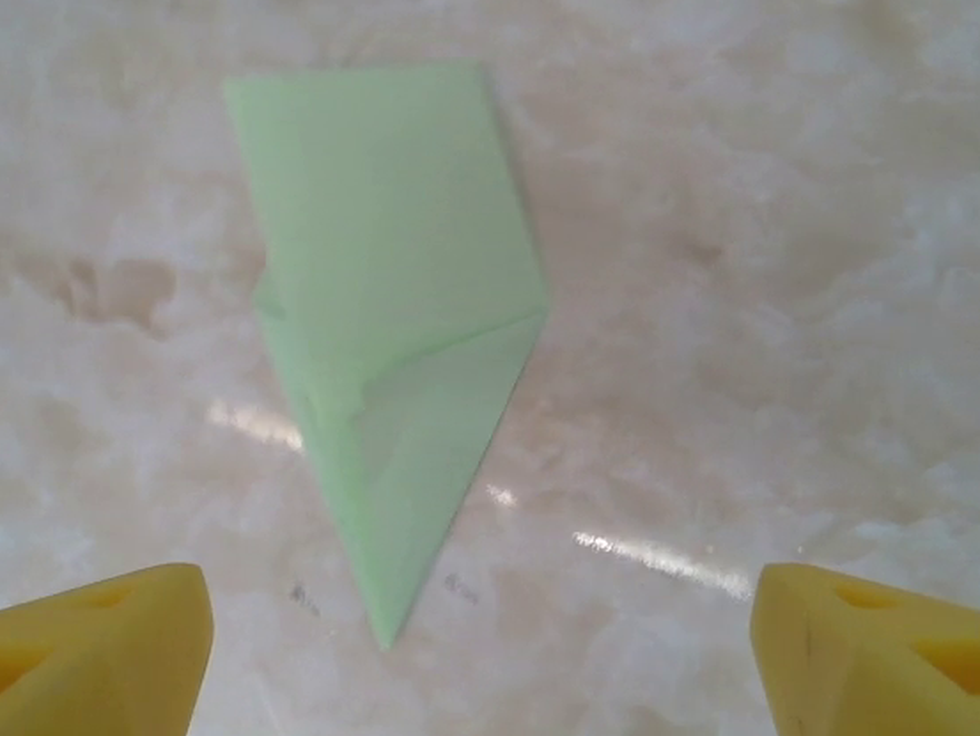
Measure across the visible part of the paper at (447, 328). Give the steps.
Real size ≈ 10.2 cm
Opposite edges: (277, 371), (545, 304)
Size in the image = √((545 − 277)² + (371 − 304)²) = 276 px
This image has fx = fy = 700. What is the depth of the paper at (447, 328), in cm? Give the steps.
Distance from the camera = focal length × real size ÷ size in the image = 700 × 10.2 ÷ 276 = 25.9 cm
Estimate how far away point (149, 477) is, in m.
0.245
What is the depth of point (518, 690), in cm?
23.7
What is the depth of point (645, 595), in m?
0.245
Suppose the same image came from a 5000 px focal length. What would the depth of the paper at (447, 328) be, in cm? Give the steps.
Distance from the camera = focal length × real size ÷ size in the image = 5000 × 10.2 ÷ 276 = 184.8 cm
